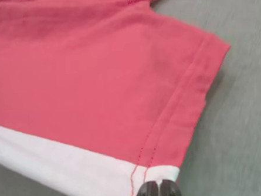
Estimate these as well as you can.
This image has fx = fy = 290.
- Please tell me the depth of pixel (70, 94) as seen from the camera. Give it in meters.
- About 0.222 meters.
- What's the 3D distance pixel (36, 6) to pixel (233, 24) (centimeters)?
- About 17.8 centimeters.
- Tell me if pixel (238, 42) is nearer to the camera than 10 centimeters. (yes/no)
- No.
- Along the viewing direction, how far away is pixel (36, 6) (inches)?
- About 11.4 inches.
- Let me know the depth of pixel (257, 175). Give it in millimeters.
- About 173 millimeters.
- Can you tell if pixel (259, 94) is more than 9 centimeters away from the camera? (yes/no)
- Yes.
